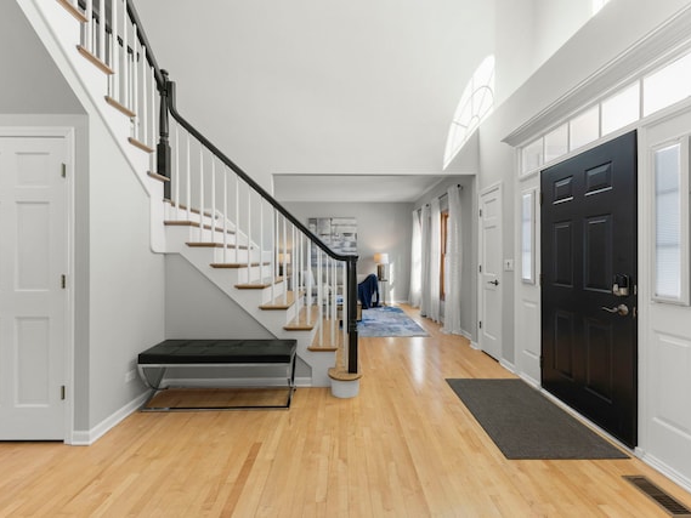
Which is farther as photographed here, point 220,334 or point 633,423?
point 220,334

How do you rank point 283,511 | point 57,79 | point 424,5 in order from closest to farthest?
point 283,511, point 57,79, point 424,5

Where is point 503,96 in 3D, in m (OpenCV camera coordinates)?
(1.80, -1.85, 4.34)

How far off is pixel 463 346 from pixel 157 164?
4.20 meters

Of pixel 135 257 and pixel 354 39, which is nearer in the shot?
pixel 135 257

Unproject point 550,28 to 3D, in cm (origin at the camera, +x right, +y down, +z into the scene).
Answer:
(211, -237, 390)

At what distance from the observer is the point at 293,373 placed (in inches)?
127

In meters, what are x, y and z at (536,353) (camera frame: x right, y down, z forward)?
(1.77, 0.88, 3.54)

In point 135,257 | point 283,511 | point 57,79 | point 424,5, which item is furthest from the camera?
point 424,5

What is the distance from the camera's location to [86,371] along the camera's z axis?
2.40 m

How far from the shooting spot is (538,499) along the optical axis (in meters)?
1.86

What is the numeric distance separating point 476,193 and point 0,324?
16.1ft

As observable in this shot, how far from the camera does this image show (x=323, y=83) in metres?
4.86

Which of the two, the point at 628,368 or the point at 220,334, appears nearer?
the point at 628,368

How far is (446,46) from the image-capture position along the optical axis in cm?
466

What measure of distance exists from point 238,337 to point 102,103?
2.04m

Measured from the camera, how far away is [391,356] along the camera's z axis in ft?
15.1

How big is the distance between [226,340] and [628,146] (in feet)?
10.7

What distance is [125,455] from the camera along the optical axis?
2.27 metres

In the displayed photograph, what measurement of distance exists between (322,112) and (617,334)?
13.0 ft

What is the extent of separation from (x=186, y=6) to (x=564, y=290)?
205 inches

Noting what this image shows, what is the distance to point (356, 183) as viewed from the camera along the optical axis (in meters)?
7.29

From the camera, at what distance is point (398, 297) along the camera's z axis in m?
9.85
